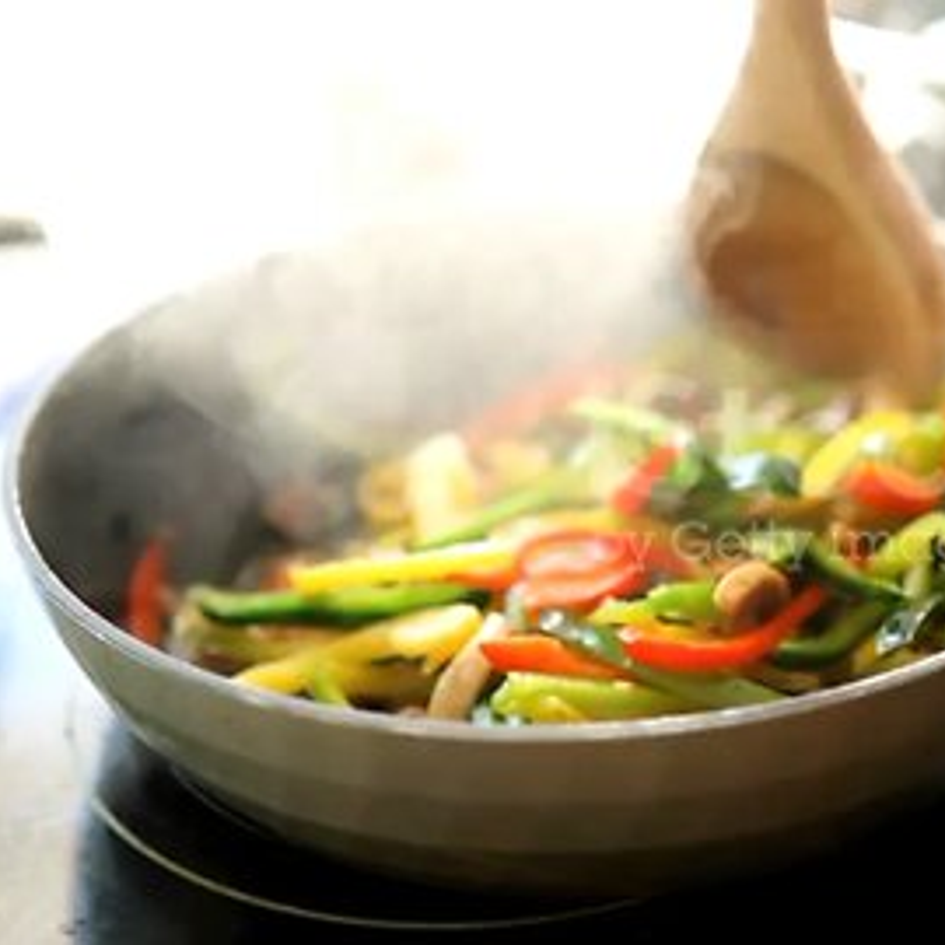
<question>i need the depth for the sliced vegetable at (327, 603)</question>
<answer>55.8 centimeters</answer>
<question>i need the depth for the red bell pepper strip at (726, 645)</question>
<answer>53.0 centimeters</answer>
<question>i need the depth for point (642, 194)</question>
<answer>65.0 centimeters</answer>
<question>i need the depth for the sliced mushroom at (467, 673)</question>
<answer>53.5 centimeters</answer>
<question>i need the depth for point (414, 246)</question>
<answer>64.0 centimeters</answer>
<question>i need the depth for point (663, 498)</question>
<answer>58.0 centimeters</answer>
